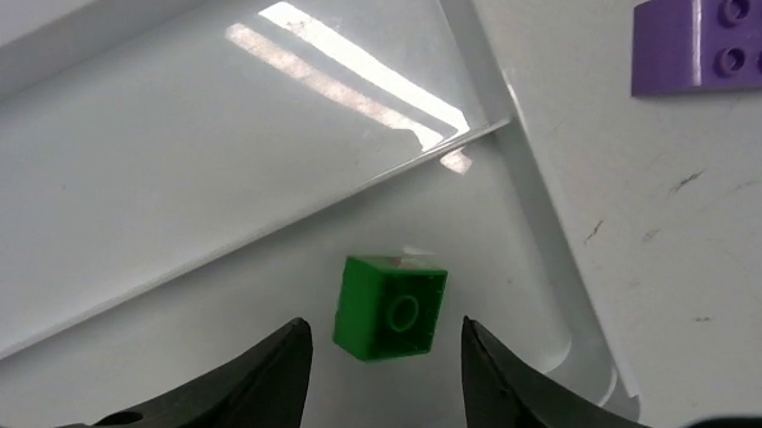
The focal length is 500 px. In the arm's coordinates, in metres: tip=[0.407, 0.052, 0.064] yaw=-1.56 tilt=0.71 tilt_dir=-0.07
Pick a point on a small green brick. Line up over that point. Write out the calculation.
Small green brick: at (391, 308)
Spot straight below the gripper: (383, 317)
Gap right in the image ≈ 0.003 m
Gap up in the image ≈ 0.003 m
Image right, in the arm's axes = (cos(yaw), sin(yaw)) = (cos(-1.56), sin(-1.56)) = (0.011, -1.000)
Image up, in the arm's axes = (-sin(yaw), cos(yaw)) = (1.000, 0.011)
Move = gap right × image right + gap up × image up = 0.003 × (0.011, -1.000) + 0.003 × (1.000, 0.011) = (0.003, -0.003) m
Target = tip + move = (0.407, 0.052) + (0.003, -0.003) = (0.410, 0.049) m
Distance to move = √(0.003² + (-0.003)²) = 0.004 m
Already lined up (within 0.02 m)? 0.004 < 0.02, so yes
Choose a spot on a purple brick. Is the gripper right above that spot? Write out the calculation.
Purple brick: at (720, 43)
Spot straight below the gripper: (383, 317)
Gap right in the image ≈ 0.116 m
Gap up in the image ≈ 0.093 m
Image right, in the arm's axes = (cos(yaw), sin(yaw)) = (cos(-1.56), sin(-1.56)) = (0.011, -1.000)
Image up, in the arm's axes = (-sin(yaw), cos(yaw)) = (1.000, 0.011)
Move = gap right × image right + gap up × image up = 0.116 × (0.011, -1.000) + 0.093 × (1.000, 0.011) = (0.094, -0.115) m
Target = tip + move = (0.407, 0.052) + (0.094, -0.115) = (0.501, -0.063) m
Distance to move = √(0.094² + (-0.115)²) = 0.149 m
Lined up (within 0.02 m)? 0.149 ≥ 0.02, so no
